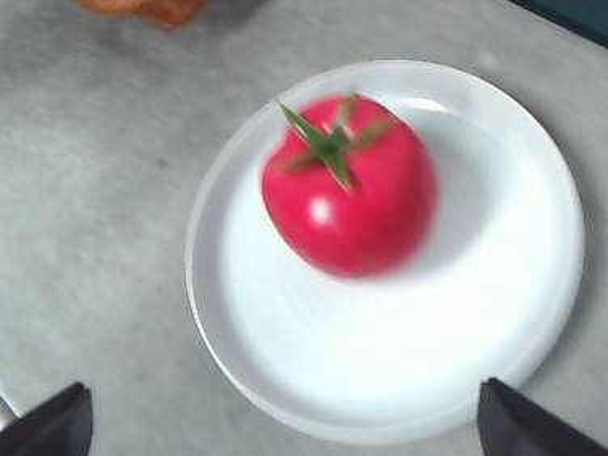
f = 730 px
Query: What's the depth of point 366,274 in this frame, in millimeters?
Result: 320 mm.
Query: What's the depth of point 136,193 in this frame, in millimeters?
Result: 419 mm.
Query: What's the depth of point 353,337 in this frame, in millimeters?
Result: 342 mm.
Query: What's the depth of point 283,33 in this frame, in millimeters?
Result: 428 mm.
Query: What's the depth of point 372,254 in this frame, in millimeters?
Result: 308 mm.
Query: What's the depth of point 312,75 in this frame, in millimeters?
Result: 410 mm.
